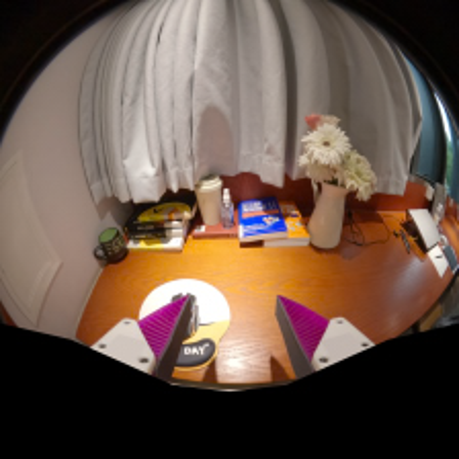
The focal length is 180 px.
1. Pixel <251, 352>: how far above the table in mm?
0
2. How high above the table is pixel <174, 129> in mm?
360
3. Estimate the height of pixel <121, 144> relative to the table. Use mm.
361
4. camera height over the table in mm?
391
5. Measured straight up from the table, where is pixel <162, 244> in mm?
23
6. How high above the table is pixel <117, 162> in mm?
316
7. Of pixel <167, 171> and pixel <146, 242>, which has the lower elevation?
pixel <146, 242>
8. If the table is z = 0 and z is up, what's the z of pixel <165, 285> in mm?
0
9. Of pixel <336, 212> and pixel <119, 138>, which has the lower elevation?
pixel <336, 212>
